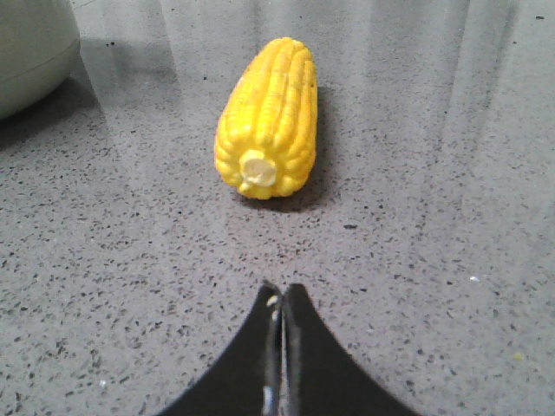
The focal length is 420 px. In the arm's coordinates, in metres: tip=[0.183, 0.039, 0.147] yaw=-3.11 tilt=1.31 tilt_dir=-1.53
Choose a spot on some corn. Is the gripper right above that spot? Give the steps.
Corn: at (267, 117)
Spot straight below the gripper: (288, 394)
Error right in the image: about -0.005 m
Error up in the image: about 0.107 m
Image right, in the arm's axes = (cos(yaw), sin(yaw)) = (cos(-3.11), sin(-3.11)) = (-1.000, -0.032)
Image up, in the arm's axes = (-sin(yaw), cos(yaw)) = (0.032, -1.000)
Move = error right * image right + error up * image up = -0.005 * (-1.000, -0.032) + 0.107 * (0.032, -1.000) = (0.008, -0.107) m
Goal = tip + move = (0.183, 0.039) + (0.008, -0.107) = (0.191, -0.068) m
Distance to move = sqrt(0.008^2 + (-0.107)^2) = 0.107 m
Lined up (within 0.02 m)? 0.107 >= 0.02, so no
